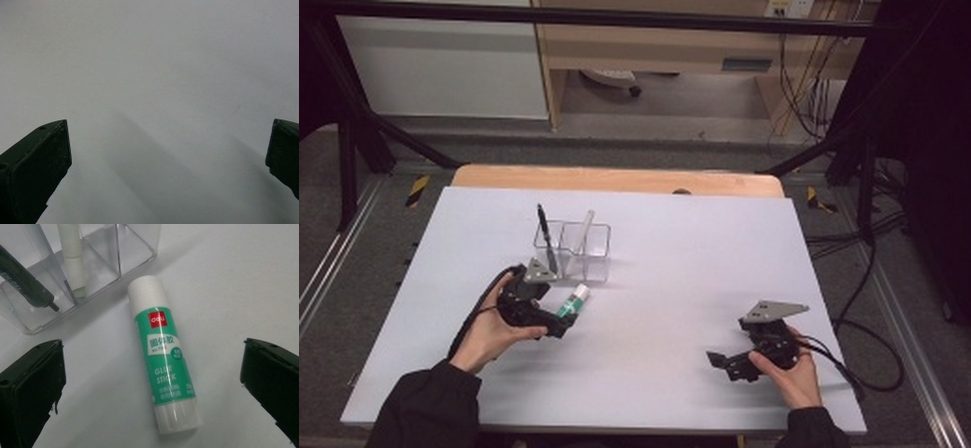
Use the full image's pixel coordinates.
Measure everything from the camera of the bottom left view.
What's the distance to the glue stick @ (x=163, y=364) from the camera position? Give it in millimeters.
around 115 mm
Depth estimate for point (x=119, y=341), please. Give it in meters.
around 0.144 m
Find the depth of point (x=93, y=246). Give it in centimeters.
around 17.6 cm
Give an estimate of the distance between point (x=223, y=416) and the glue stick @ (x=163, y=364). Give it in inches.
around 2.1 in
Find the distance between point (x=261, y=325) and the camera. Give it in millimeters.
around 158 mm
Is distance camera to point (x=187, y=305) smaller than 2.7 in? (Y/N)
N
